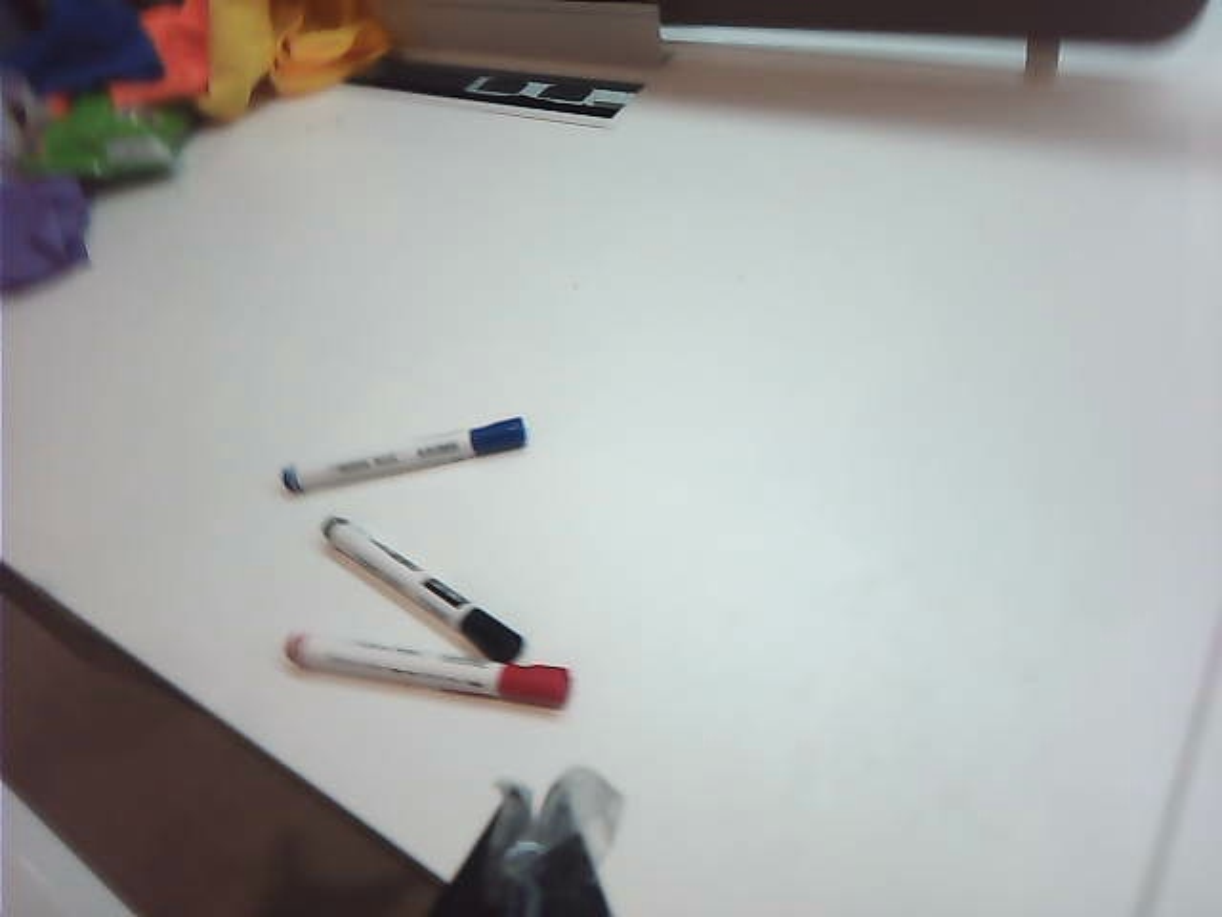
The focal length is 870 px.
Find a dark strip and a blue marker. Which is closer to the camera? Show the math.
Dark strip: pixel (184, 816), depth ≈ 40.0 cm
Blue marker: pixel (506, 434), depth ≈ 50.8 cm
Comparison: 40.0 < 50.8
Closer to the camera: dark strip
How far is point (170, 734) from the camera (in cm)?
43.0
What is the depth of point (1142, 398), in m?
0.46
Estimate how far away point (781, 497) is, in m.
0.46
